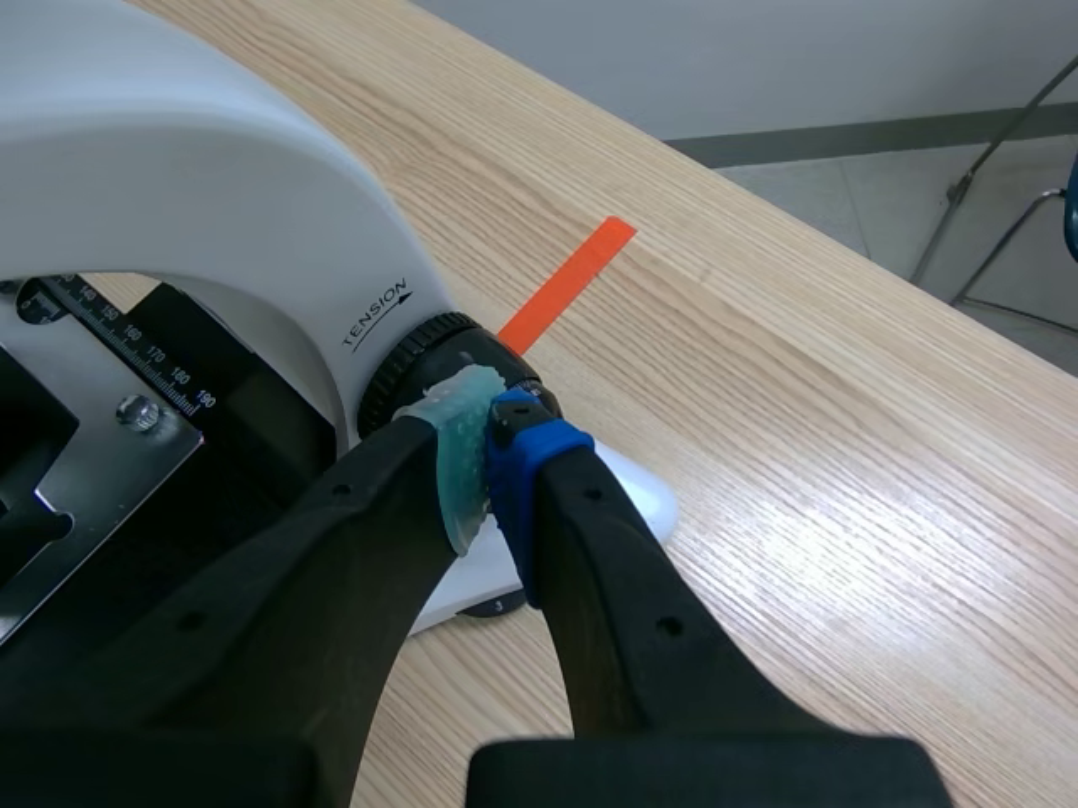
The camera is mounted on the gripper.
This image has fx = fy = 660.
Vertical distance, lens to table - 34 cm.
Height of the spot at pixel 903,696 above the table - 0 cm.
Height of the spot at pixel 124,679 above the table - 28 cm.
